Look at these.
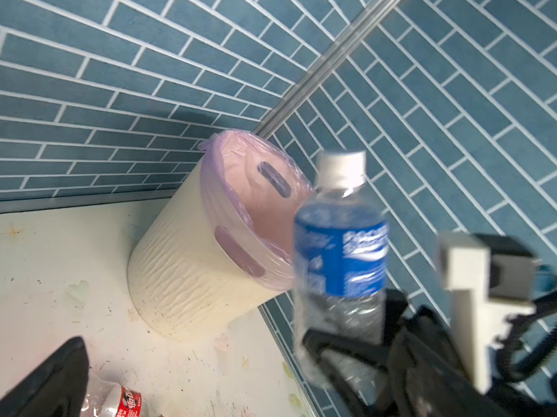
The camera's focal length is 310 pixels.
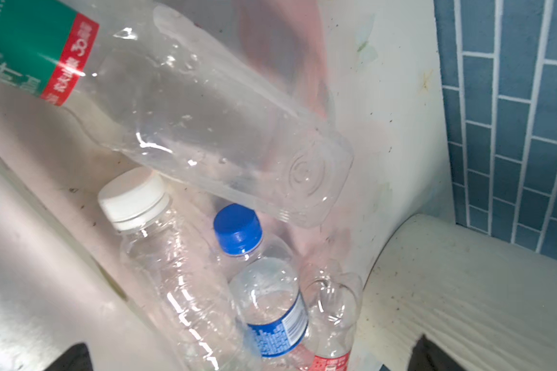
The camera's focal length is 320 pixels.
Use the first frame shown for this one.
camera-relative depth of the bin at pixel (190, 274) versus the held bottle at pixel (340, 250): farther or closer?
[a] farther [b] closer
[a]
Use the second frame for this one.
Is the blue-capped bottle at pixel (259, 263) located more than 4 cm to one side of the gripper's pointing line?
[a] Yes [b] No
[a]
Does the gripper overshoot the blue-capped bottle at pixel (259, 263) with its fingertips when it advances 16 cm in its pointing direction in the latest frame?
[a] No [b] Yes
[b]
